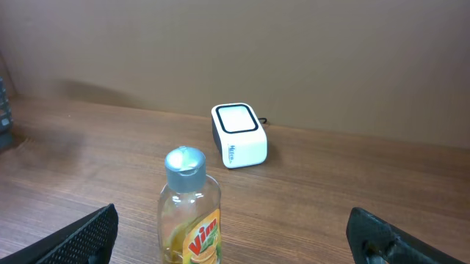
the bottle at (188, 216) ahead of fingertips along the tool axis (millimetres): 69
lateral move to align with the bottle at (188, 216) (millimetres; use signs: + is left): 35
